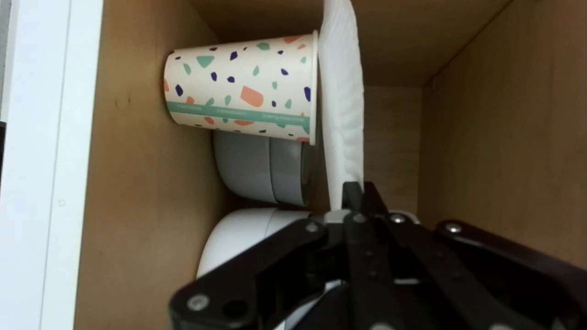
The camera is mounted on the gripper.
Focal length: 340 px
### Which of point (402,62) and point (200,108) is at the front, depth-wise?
Point (200,108), it seems.

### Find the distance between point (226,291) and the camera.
Depth: 0.088 m.

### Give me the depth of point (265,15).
The camera is 0.296 m from point (265,15).

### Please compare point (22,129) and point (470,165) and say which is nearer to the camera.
The closer one is point (22,129).

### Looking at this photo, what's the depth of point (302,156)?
Roughly 0.345 m.

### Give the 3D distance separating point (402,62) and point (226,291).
They're about 0.363 m apart.

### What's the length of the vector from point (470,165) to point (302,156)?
roughly 0.156 m

